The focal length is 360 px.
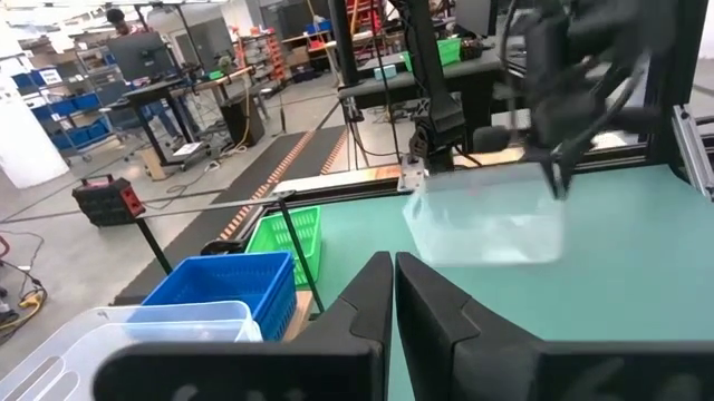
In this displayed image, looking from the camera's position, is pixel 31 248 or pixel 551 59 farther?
pixel 31 248

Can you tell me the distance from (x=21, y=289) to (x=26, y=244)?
37.66 inches

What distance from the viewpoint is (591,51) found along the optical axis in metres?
0.344

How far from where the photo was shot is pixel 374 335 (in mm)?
59

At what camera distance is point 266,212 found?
2.542 feet

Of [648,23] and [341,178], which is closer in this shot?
[648,23]

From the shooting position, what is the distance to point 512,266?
1.567 ft

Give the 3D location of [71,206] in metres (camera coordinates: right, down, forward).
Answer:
(-3.105, 0.029, 3.846)

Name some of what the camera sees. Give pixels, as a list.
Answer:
- single clear basket [485, 224]

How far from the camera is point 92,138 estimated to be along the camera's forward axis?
4.755 m

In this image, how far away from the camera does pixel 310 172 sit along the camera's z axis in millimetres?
3118

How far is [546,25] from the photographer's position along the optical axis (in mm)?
363

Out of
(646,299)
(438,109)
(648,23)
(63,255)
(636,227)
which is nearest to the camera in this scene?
(648,23)

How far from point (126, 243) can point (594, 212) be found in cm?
328.1

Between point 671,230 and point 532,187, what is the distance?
7.19 inches

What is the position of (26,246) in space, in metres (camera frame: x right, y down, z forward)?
(-3.023, 0.387, 3.232)

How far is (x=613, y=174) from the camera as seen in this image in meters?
0.608

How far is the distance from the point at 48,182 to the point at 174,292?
5590mm
